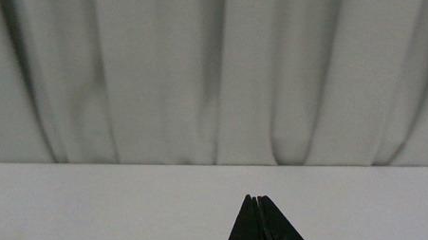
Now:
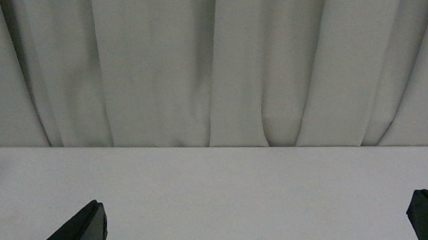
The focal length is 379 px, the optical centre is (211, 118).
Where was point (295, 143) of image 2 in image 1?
[304, 162]
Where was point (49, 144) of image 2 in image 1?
[54, 161]
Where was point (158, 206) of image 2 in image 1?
[164, 229]
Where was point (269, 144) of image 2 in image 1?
[278, 163]
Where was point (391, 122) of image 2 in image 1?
[403, 143]
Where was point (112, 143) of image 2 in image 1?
[118, 160]
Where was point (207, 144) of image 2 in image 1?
[214, 162]
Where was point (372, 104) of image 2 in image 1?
[384, 125]
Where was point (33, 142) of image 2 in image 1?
[37, 158]
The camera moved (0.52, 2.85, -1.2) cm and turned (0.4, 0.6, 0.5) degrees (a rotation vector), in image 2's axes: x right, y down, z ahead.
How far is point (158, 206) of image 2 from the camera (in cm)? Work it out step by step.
Match in image 1: (164, 229)
Lens distortion: small
With the camera's turn undone = (164, 229) rotated by (-0.4, -0.6, -0.5) degrees = (161, 232)
Shift in y = 232 - 206 = 26 px
Pixels from centre = 232 - 118 = 114 px
Depth = (focal length × move down - pixels from centre × move ahead) / shift = (379 × 2.85 - 114 × (-1.2)) / 26 = (1080.15 - (-136.8)) / 26 = 1216.95 / 26 = 46.8 cm
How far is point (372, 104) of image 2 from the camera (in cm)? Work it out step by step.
Match in image 1: (384, 125)
Lens distortion: small
With the camera's turn undone = (384, 125) rotated by (-0.4, -0.6, -0.5) degrees = (379, 126)
Shift in y = 126 - 104 = 22 px
Pixels from centre = 126 - 118 = 8 px
Depth = (focal length × move down - pixels from centre × move ahead) / shift = (379 × 2.85 - 8 × (-1.2)) / 22 = (1080.15 - (-9.6)) / 22 = 1089.75 / 22 = 49.5 cm
